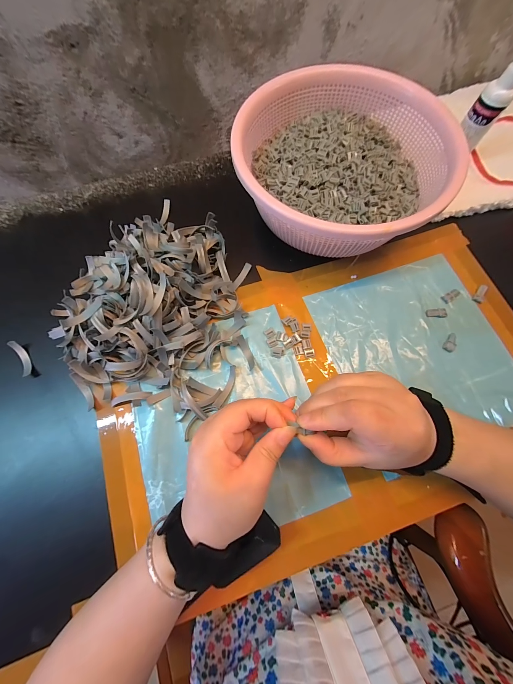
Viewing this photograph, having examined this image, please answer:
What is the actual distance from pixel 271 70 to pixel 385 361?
43.4 centimetres

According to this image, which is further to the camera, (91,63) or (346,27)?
(346,27)

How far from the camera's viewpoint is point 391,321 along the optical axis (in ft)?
1.122

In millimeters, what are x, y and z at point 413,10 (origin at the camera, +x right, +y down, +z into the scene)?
(211, -446, 337)

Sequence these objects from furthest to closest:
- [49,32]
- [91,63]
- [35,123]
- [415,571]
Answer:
[415,571]
[35,123]
[91,63]
[49,32]

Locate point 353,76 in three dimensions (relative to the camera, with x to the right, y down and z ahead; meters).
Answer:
(0.124, -0.339, 0.319)

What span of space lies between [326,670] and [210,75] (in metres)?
0.651

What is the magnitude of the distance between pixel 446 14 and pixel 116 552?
79.6 centimetres

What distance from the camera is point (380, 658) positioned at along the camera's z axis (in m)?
0.205

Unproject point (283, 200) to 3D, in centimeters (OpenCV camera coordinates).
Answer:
(3.5, -18.1, 31.9)

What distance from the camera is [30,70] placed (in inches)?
11.25

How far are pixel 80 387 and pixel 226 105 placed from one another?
0.448 metres

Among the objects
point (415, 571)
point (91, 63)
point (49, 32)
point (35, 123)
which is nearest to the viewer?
point (49, 32)

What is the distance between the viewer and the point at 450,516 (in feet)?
1.164

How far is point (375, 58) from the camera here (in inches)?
14.71

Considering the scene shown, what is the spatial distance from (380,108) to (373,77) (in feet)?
0.199

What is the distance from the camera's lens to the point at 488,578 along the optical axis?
31.5 cm

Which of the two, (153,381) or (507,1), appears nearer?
(153,381)

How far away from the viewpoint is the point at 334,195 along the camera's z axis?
331mm

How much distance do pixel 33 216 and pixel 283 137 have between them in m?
0.401

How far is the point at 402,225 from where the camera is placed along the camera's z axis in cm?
26.2

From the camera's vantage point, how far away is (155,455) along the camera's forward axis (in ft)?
0.932

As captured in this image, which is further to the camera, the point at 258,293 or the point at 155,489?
the point at 258,293
